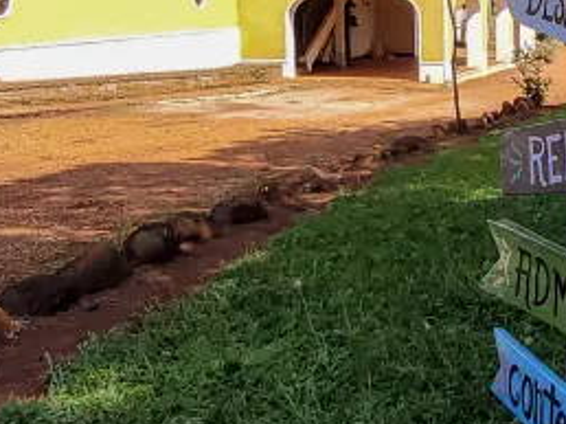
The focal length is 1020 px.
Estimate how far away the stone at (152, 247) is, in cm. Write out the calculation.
Edges: (125, 244), (179, 244)
Real span ≈ 27.2 cm
Span in pixels = 179 - 125 = 54 px
Distance from the camera = focal length · real span / span in pixels = 1020 · 27.2 / 54 = 513.8 cm
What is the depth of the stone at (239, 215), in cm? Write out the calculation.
Edges: (209, 218), (268, 206)
Real span ≈ 35.3 cm
Span in pixels = √((268 - 209)² + (218 - 206)²) = 60 px
Distance from the camera = focal length · real span / span in pixels = 1020 · 35.3 / 60 = 600.1 cm
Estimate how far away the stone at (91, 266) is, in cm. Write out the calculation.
Edges: (60, 278), (125, 250)
Real span ≈ 32.0 cm
Span in pixels = √((125 - 60)² + (278 - 250)²) = 71 px
Distance from the camera = focal length · real span / span in pixels = 1020 · 32.0 / 71 = 459.7 cm
